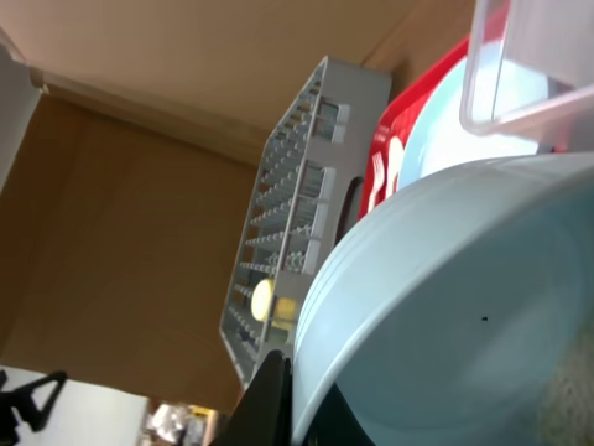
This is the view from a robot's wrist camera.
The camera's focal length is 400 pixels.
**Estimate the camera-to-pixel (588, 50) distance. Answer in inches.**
8.8 inches

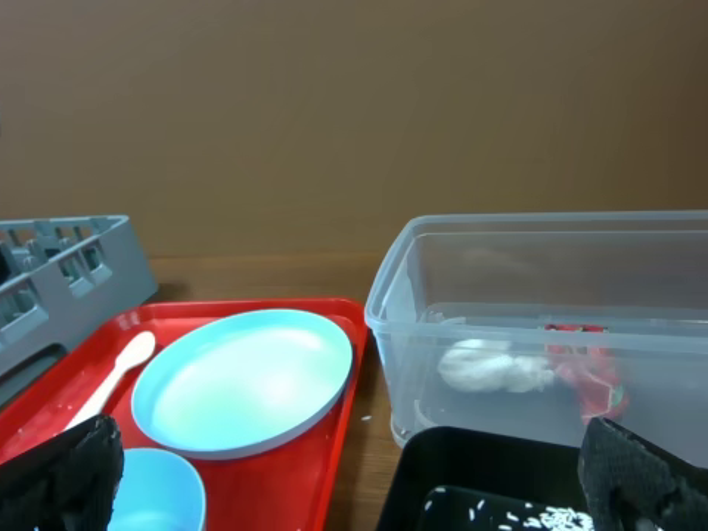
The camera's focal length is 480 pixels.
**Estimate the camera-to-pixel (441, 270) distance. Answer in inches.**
17.3 inches

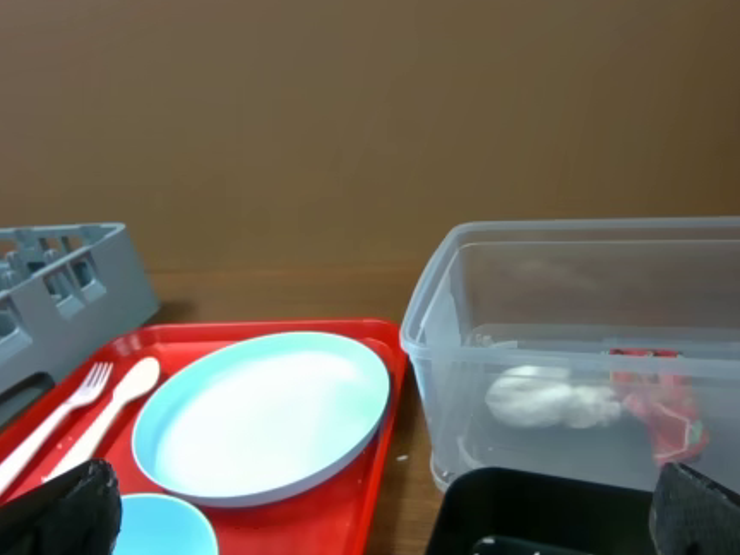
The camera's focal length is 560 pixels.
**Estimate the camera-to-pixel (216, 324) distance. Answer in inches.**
20.8 inches

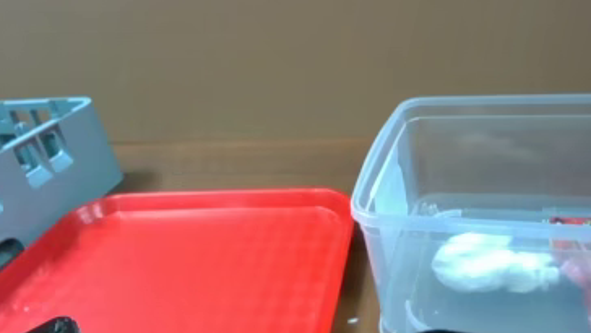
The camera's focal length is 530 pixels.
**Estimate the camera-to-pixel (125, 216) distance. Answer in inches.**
21.4 inches

